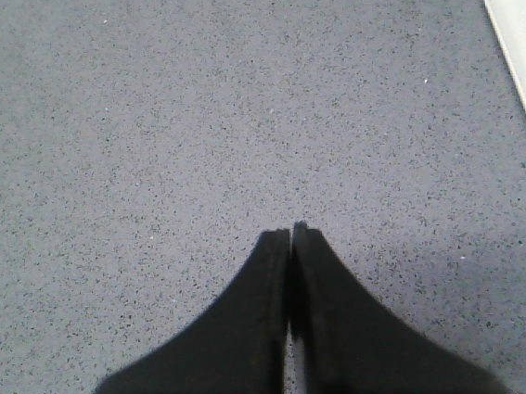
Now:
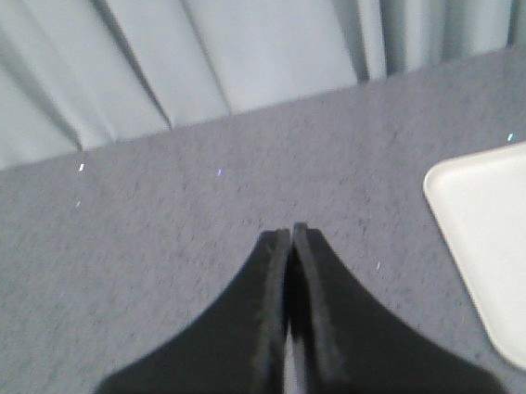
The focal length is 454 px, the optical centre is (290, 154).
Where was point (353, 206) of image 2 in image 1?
[401, 19]
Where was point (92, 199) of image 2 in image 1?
[118, 16]
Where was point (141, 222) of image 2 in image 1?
[173, 40]
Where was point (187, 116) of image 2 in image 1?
out of view
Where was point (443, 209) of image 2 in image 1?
[503, 20]
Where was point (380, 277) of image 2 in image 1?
[427, 93]
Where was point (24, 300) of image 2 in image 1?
[69, 116]
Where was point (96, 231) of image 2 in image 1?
[127, 49]
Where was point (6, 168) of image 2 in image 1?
out of view
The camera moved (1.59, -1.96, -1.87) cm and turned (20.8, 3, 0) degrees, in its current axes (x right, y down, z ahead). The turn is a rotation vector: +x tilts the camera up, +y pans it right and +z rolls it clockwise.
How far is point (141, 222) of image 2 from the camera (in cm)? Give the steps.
Same point in image 1: (173, 40)
Lens distortion: small
With the camera's turn undone = (173, 40) rotated by (-20.8, -3, 0) degrees = (150, 207)
Parallax in y = 207 - 222 = -15 px
Pixels from centre = 207 - 154 = 53 px
Depth = (focal length * move down - pixels from centre * move ahead) / parallax = (454 * (-1.96) - 53 * (-1.87)) / (-15) = (-889.84 - (-99.11)) / (-15) = -790.73 / (-15) = 52.7 cm
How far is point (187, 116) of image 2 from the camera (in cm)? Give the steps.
Same point in image 1: out of view, so can't triangulate
Estimated depth ≈ 66.1 cm
